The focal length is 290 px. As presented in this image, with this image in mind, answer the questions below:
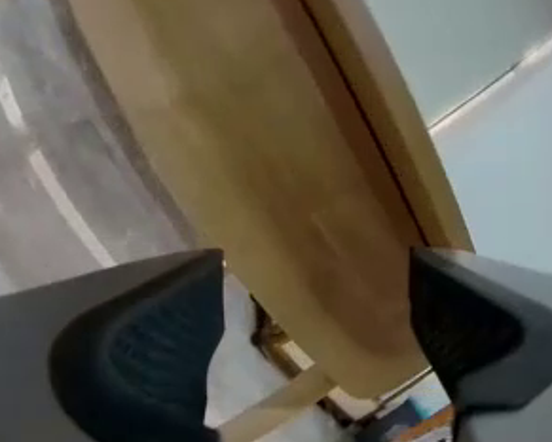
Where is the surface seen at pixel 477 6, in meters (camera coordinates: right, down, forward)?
(1.130, -1.121, 1.042)

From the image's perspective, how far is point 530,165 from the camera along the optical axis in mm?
1294

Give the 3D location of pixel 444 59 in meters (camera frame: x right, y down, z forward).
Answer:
(0.890, -0.796, 1.171)

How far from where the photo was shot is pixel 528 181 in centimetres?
133.6

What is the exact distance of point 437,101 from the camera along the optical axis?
49.94 inches

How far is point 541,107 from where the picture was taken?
45.18 inches

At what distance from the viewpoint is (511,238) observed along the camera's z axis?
1.482 metres

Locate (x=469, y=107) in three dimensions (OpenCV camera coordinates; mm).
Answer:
(1058, -555, 1263)

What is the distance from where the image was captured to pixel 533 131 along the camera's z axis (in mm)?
1204

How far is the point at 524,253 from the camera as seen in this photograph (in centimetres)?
156.2

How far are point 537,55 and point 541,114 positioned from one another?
0.459 m

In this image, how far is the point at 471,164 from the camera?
1215 mm

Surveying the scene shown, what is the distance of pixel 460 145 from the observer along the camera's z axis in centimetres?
116.1
